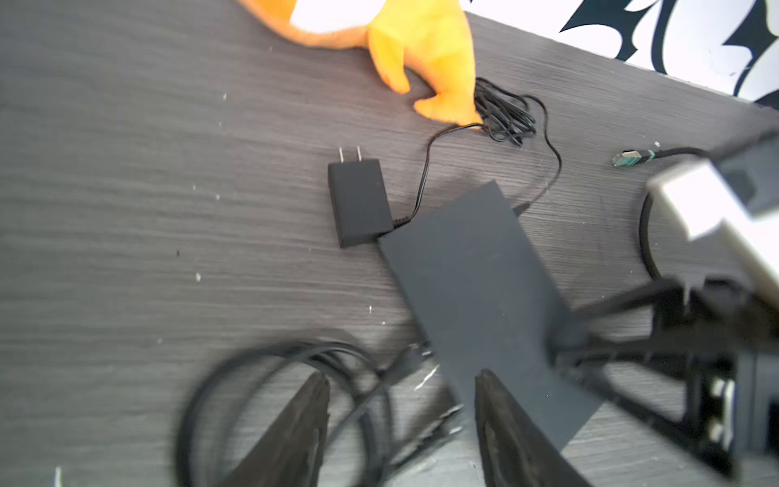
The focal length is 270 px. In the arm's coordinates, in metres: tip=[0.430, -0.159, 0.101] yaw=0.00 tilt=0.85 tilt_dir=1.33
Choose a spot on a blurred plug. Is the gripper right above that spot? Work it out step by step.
Blurred plug: at (407, 360)
Where the gripper would land: (361, 367)
Offset right in the picture ~ 0.029 m
Offset up in the picture ~ 0.004 m
Picture right, in the arm's axes = (cos(yaw), sin(yaw)) = (cos(0.00), sin(0.00)) = (1.000, 0.000)
Picture up, in the arm's axes = (-sin(yaw), cos(yaw)) = (0.000, 1.000)
Move = offset right * picture right + offset up * picture up = 0.029 * (1.000, 0.000) + 0.004 * (0.000, 1.000) = (0.029, 0.004) m
New position = tip + move = (0.430, -0.159) + (0.029, 0.004) = (0.459, -0.155) m
Distance to move = sqrt(0.029**2 + 0.004**2) = 0.029 m
Lined up (within 0.02 m)? 0.029 >= 0.02, so no
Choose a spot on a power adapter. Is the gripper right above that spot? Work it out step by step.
Power adapter: at (358, 202)
Where the gripper would land: (361, 367)
Offset right in the picture ~ -0.009 m
Offset up in the picture ~ 0.096 m
Picture right, in the arm's axes = (cos(yaw), sin(yaw)) = (cos(0.00), sin(0.00)) = (1.000, 0.000)
Picture up, in the arm's axes = (-sin(yaw), cos(yaw)) = (0.000, 1.000)
Move = offset right * picture right + offset up * picture up = -0.009 * (1.000, 0.000) + 0.096 * (0.000, 1.000) = (-0.009, 0.096) m
New position = tip + move = (0.430, -0.159) + (-0.009, 0.096) = (0.421, -0.063) m
Distance to move = sqrt((-0.009)**2 + 0.096**2) = 0.096 m
Lined up (within 0.02 m)? 0.096 >= 0.02, so no
